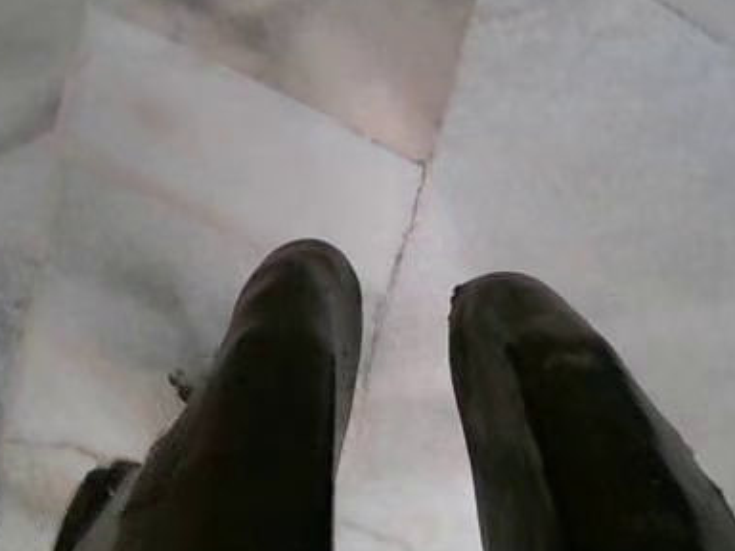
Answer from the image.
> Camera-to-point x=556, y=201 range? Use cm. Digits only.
65.0
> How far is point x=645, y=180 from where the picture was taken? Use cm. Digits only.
65.4
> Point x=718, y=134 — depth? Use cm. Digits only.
65.8
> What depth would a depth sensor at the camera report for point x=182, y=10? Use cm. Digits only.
63.8
